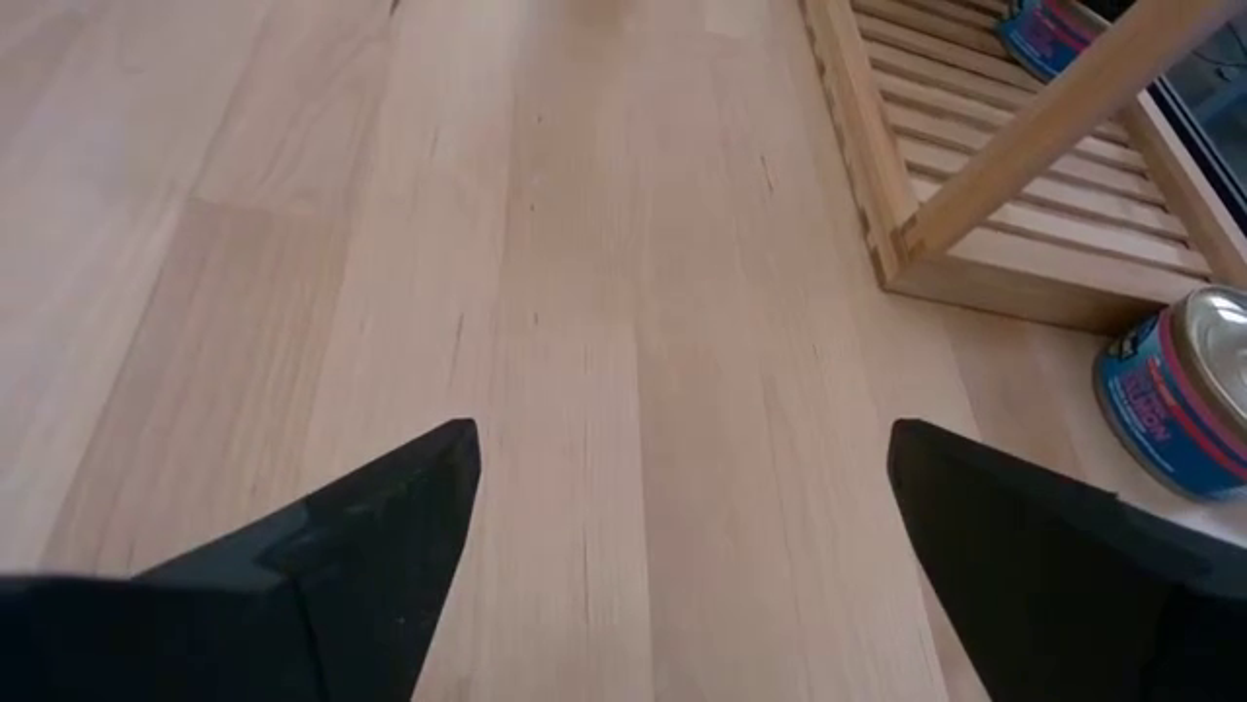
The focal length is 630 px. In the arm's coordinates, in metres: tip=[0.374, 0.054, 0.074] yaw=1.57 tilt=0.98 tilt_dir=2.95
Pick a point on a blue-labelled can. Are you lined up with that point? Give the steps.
Blue-labelled can: at (1177, 398)
Going straight down, the gripper lands at: (585, 569)
Gap right in the image ≈ 0.226 m
Gap up in the image ≈ 0.075 m
Image right, in the arm's axes = (cos(yaw), sin(yaw)) = (cos(1.57), sin(1.57)) = (0.001, 1.000)
Image up, in the arm's axes = (-sin(yaw), cos(yaw)) = (-1.000, 0.001)
Move = gap right · image right + gap up · image up = 0.226 · (0.001, 1.000) + 0.075 · (-1.000, 0.001) = (-0.075, 0.226) m
Target = tip + move = (0.374, 0.054) + (-0.075, 0.226) = (0.299, 0.280) m
Length of the move = √((-0.075)² + 0.226²) = 0.238 m
Lined up (within 0.02 m)? 0.238 ≥ 0.02, so no
